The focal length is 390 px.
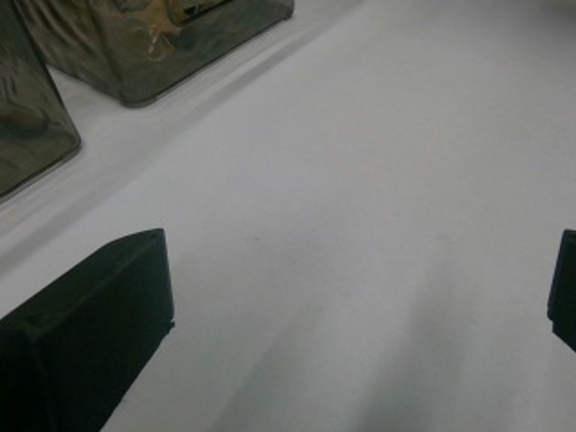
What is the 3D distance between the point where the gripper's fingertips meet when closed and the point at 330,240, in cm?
5.0

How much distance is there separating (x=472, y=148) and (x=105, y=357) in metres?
0.195

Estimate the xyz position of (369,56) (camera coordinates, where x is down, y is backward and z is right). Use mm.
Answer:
(-106, -255, 55)

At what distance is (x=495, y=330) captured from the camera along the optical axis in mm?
137

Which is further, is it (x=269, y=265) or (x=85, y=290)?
(x=269, y=265)

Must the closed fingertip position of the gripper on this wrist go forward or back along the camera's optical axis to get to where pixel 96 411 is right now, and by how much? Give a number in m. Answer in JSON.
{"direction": "back", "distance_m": 0.049}

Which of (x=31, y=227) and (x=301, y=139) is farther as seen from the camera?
(x=301, y=139)

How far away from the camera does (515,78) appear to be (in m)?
0.245

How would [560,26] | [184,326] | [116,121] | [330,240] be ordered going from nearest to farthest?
[184,326] < [330,240] < [116,121] < [560,26]

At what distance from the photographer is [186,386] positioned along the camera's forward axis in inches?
4.95

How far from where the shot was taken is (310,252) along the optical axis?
15.8 centimetres

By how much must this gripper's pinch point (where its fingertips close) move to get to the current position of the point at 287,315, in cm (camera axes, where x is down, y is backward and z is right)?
(2.8, -2.9, -2.0)

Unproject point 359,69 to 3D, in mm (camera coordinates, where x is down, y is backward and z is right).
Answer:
(-93, -245, 46)

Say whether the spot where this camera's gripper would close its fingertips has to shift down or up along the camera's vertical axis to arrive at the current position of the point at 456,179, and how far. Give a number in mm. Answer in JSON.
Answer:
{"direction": "up", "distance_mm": 26}

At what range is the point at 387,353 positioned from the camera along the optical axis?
0.432 ft

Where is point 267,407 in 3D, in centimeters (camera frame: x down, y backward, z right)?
(5.9, -12.1, -0.6)

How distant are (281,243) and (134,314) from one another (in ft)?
0.300

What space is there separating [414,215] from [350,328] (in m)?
0.063

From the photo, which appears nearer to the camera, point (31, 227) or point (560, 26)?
point (31, 227)

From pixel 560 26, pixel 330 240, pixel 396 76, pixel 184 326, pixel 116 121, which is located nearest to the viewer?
pixel 184 326

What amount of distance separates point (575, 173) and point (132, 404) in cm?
22.2

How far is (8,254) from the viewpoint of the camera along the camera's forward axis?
156 millimetres

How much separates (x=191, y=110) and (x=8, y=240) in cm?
10.2

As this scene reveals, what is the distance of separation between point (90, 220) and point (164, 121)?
0.067m

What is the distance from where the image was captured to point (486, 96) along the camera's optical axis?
231 millimetres

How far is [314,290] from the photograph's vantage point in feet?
0.482

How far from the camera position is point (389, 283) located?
0.149m
